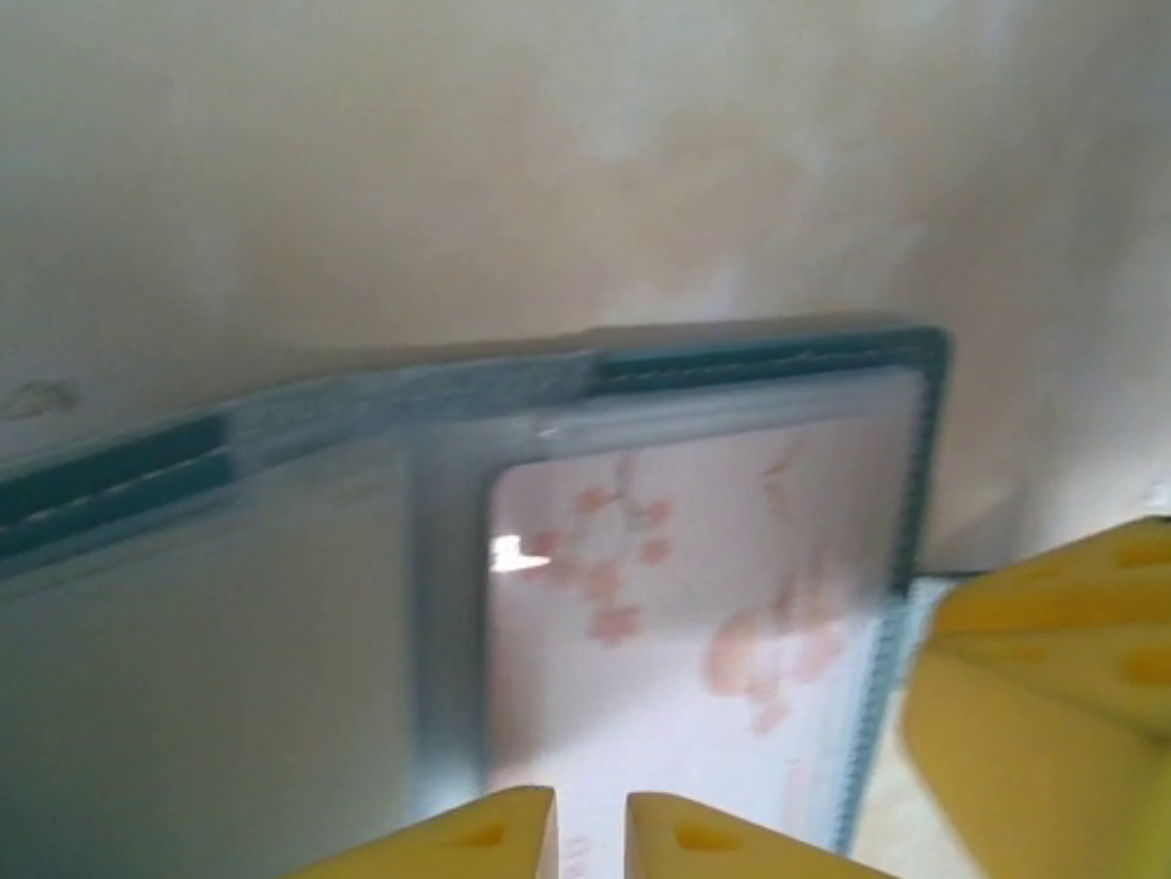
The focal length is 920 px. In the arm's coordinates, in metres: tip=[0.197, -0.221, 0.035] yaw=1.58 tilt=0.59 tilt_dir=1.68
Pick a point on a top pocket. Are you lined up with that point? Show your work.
Top pocket: pixel (718, 597)
Spot straight below the gripper: (486, 717)
Error right in the picture ≈ 0.036 m
Error up in the picture ≈ 0.006 m
Picture right, in the arm's axes = (cos(yaw), sin(yaw)) = (cos(1.58), sin(1.58)) = (-0.009, 1.000)
Picture up, in the arm's axes = (-sin(yaw), cos(yaw)) = (-1.000, -0.009)
Move = error right * picture right + error up * picture up = 0.036 * (-0.009, 1.000) + 0.006 * (-1.000, -0.009) = (-0.006, 0.036) m
Target = tip + move = (0.197, -0.221) + (-0.006, 0.036) = (0.191, -0.185) m
Length of the move = sqrt((-0.006)^2 + 0.036^2) = 0.036 m
Lined up (within 0.02 m)? 0.036 >= 0.02, so no
